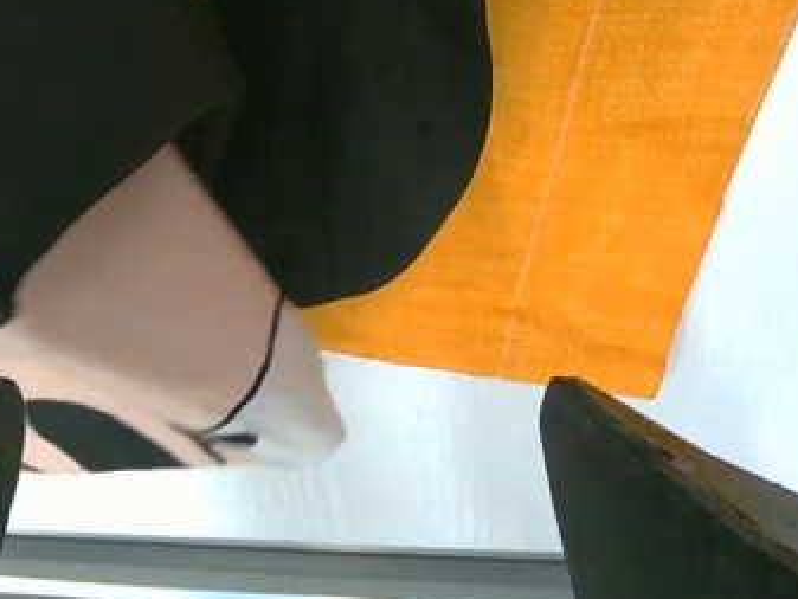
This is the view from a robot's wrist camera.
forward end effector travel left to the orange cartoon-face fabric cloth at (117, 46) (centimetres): 5.1
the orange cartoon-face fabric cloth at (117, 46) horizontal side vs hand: left
